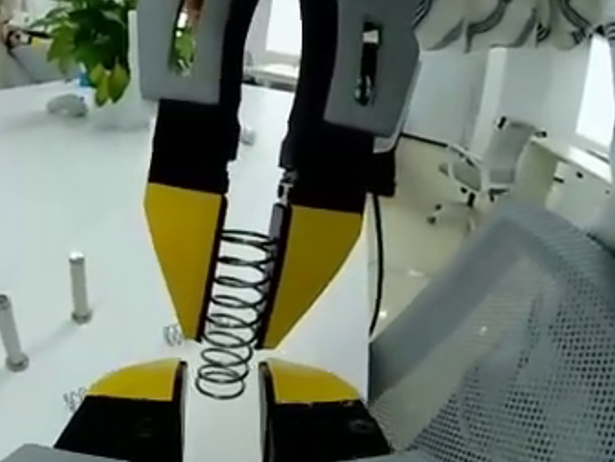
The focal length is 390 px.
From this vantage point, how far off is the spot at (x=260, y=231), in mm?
Roughly 466mm.
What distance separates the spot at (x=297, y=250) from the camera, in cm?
About 10.4cm from the camera.
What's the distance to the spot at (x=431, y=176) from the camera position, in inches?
About 167.2in from the camera.
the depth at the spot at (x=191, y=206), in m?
Around 0.096m.
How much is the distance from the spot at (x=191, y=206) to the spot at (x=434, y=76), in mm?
Roughly 5762mm in a straight line.
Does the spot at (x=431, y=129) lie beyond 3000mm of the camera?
Yep
